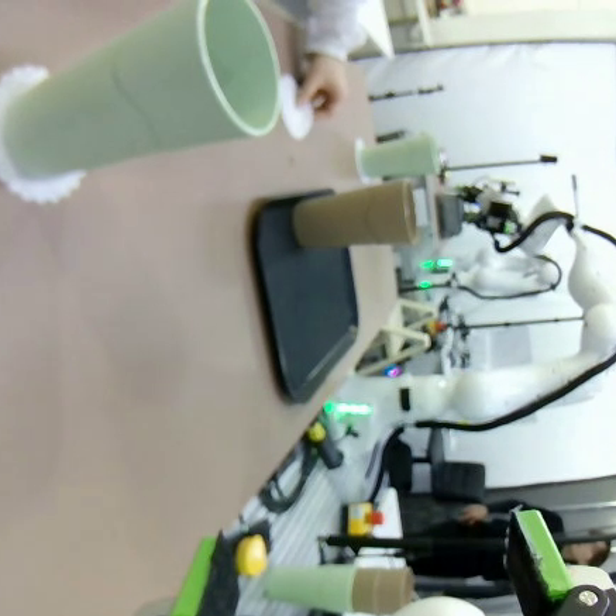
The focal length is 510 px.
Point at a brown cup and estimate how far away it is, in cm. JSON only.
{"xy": [377, 214], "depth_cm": 55.6}
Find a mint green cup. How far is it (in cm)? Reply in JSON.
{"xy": [185, 81], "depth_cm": 20.1}
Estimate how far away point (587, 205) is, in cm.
331.7
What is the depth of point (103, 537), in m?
0.348
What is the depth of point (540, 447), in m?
3.917
